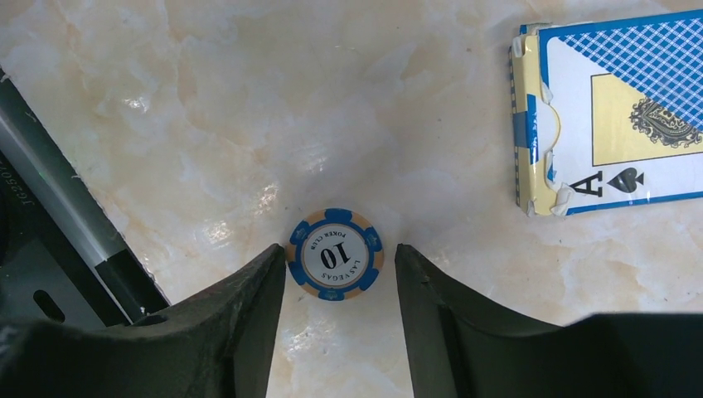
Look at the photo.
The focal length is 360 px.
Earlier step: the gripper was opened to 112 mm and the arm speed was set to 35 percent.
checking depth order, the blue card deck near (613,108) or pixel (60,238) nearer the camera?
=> the blue card deck near (613,108)
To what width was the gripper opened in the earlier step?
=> The gripper was opened to 112 mm.
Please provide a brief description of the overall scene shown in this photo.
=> The photo shows a glossy, cream-coloured, marble-patterned surface, with two dark gripper fingers reaching in from the bottom edge on either side of a small round poker chip. A worn box of playing cards with a blue pattern lies at the upper right. Part of a dark object is visible along the left edge.
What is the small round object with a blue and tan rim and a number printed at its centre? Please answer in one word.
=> Chip
